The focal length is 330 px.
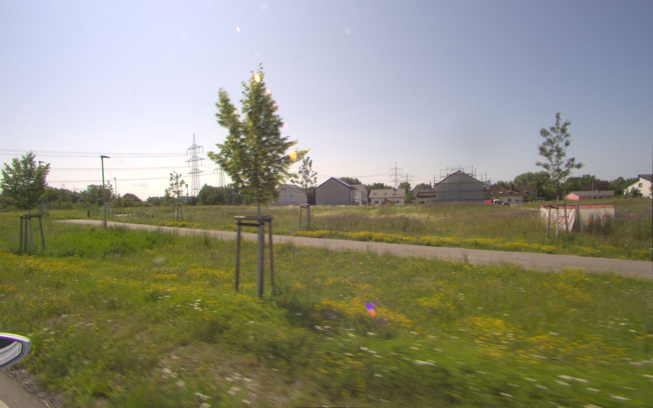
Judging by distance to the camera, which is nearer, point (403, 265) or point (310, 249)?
point (403, 265)

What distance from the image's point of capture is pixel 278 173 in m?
6.37

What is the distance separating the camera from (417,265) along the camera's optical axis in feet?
35.0

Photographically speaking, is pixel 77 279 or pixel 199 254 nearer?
pixel 77 279

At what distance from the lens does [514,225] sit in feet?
65.2

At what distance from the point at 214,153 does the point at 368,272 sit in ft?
18.4

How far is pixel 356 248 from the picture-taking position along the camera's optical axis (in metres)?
15.2

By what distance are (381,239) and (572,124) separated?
9841 mm

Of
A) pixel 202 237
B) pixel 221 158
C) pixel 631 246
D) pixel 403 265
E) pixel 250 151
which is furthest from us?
pixel 202 237

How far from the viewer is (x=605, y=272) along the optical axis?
29.2 ft

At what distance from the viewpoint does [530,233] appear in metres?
18.5

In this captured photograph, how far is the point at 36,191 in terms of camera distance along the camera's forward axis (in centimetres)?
1338

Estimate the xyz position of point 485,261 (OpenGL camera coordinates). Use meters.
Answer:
(4.88, -1.53, -10.30)

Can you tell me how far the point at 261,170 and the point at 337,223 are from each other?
1898cm

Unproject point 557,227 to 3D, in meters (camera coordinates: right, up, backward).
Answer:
(12.04, -0.88, -17.45)

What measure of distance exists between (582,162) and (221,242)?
16.2m

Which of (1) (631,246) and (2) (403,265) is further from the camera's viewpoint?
(1) (631,246)

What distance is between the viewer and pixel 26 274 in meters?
7.23

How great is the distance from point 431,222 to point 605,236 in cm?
1267

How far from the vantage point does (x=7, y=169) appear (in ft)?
42.6

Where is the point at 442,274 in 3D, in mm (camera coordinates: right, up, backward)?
(3042, -1639, -8811)

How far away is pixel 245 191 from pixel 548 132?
14.6m

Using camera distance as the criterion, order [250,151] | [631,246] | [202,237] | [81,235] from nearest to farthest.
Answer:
1. [250,151]
2. [631,246]
3. [202,237]
4. [81,235]
